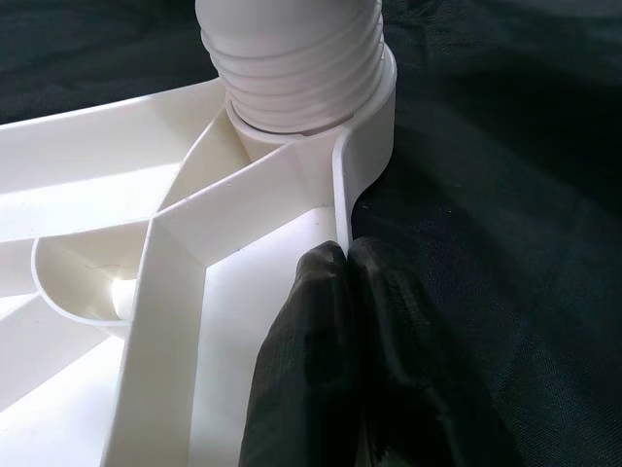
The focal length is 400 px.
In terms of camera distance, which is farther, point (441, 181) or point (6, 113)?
point (6, 113)

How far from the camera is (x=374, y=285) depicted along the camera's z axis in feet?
0.230

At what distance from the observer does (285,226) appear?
156mm

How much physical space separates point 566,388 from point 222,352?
0.333ft

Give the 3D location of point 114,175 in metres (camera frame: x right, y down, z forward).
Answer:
(-0.102, -0.029, 0.200)

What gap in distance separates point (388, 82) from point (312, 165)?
39 mm

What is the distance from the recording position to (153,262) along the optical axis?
12.8 centimetres

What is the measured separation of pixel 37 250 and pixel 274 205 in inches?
3.26

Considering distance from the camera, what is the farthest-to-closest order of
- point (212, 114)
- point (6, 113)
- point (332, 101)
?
point (6, 113) > point (212, 114) > point (332, 101)

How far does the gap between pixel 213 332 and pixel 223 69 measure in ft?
0.286

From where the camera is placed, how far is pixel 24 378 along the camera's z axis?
0.140 metres

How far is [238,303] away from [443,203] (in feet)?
0.271

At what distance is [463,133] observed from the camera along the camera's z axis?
16.1cm

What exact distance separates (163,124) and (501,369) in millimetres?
168

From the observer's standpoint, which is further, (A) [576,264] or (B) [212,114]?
(B) [212,114]

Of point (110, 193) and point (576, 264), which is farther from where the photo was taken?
point (110, 193)

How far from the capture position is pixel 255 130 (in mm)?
136

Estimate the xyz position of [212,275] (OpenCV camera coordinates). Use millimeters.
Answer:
(-40, 17, 153)

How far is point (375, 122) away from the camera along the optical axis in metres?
0.136

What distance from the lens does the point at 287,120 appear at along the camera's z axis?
127 millimetres

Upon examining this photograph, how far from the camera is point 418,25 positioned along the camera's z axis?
0.213 meters

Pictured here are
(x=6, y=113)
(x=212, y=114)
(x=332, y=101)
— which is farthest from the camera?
(x=6, y=113)

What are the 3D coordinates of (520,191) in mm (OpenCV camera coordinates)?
(73, -14, 140)
